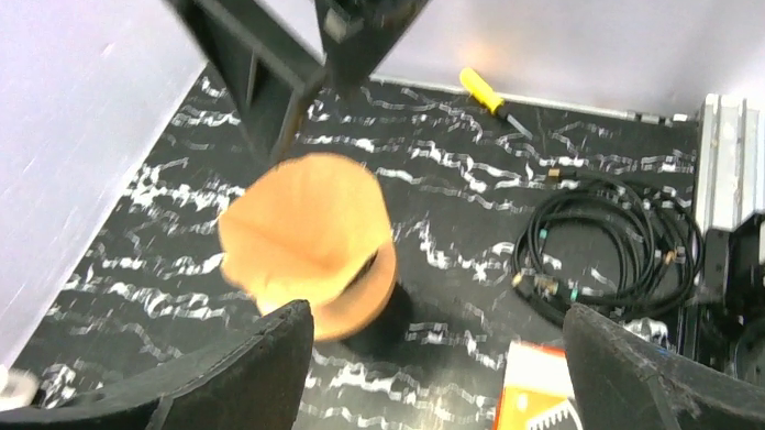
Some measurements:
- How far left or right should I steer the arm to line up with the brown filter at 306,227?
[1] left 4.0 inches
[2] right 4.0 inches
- 1
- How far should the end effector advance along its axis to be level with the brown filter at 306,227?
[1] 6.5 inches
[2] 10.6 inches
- 1
